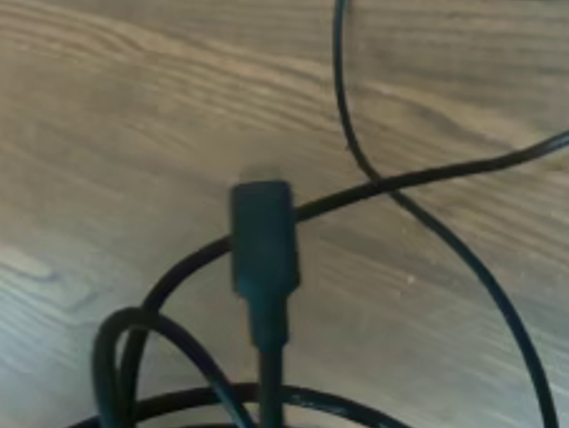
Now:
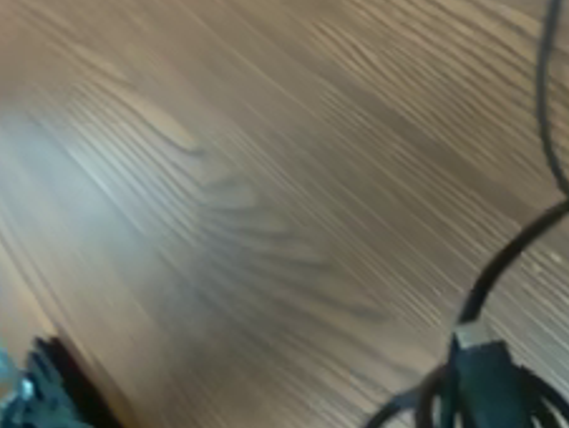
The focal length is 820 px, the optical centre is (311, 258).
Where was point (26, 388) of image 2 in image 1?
out of view
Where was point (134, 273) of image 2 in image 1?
[28, 413]
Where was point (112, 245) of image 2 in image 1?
out of view
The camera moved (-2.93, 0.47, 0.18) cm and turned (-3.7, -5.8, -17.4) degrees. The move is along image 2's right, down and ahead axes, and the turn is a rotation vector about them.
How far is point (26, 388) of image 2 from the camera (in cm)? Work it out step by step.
Match in image 1: out of view, so can't triangulate
Depth by eye ~ 62.4 cm
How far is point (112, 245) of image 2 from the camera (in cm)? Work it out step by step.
Match in image 1: out of view, so can't triangulate
Depth by eye ~ 59.8 cm
